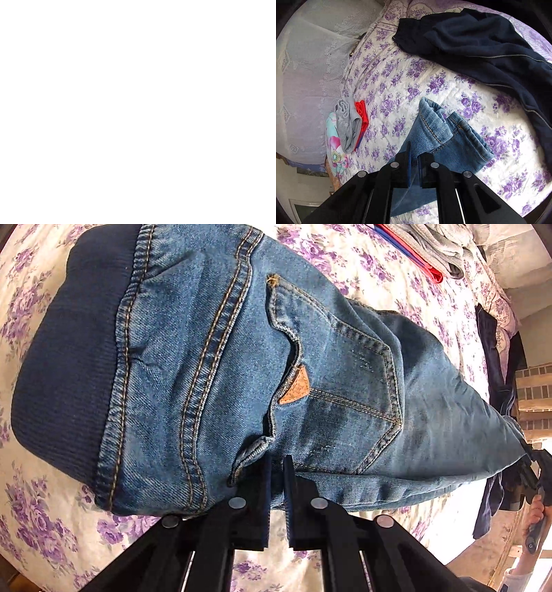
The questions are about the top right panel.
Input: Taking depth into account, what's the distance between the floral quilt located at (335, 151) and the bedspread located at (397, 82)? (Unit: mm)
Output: 604mm
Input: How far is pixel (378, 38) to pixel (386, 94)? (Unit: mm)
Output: 319mm
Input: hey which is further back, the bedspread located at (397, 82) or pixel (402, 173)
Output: the bedspread located at (397, 82)
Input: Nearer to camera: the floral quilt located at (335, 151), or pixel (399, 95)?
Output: pixel (399, 95)
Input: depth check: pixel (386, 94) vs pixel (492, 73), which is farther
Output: pixel (386, 94)
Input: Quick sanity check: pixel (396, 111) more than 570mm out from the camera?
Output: nope
